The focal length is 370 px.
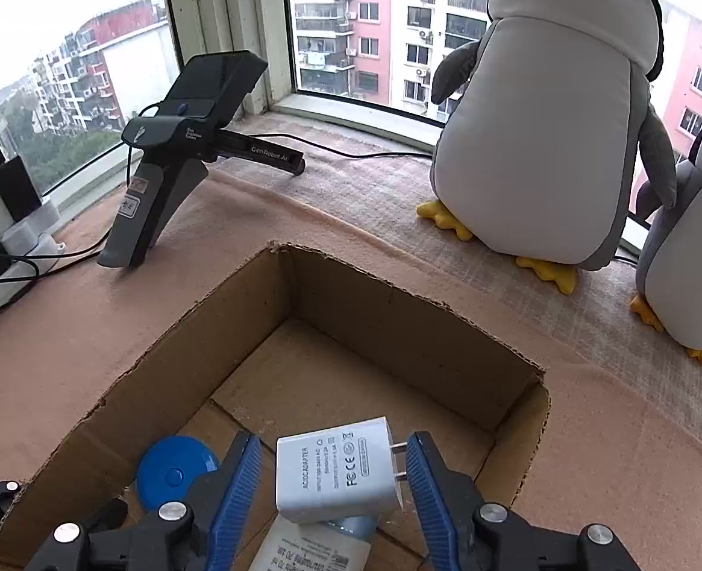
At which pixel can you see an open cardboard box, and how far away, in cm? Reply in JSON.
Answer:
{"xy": [391, 312], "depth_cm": 19.3}

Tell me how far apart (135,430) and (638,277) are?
0.400m

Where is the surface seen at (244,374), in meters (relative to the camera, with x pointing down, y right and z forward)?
(0.053, -0.065, 0.214)

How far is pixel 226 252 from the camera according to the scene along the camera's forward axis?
11.75 inches

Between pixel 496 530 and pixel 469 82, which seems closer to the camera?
pixel 496 530

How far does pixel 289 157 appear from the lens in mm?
315

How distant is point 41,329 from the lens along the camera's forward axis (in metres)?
0.247

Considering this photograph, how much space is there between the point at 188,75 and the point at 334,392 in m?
0.317

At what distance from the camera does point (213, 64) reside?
0.284 metres

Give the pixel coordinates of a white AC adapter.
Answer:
[340, 469]

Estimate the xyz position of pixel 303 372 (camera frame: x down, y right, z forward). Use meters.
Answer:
(0.051, -0.028, 0.216)

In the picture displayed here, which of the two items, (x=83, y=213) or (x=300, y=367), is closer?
(x=300, y=367)

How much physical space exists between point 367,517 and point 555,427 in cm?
13.6

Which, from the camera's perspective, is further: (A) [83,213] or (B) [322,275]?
(A) [83,213]

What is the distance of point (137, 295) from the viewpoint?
26.8 cm

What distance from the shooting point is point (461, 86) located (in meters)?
0.288

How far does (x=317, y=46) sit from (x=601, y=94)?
394 millimetres

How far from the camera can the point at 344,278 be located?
20.0 cm

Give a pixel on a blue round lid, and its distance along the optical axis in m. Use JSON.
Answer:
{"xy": [177, 472], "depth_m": 0.161}

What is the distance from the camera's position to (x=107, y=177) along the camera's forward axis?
397 mm
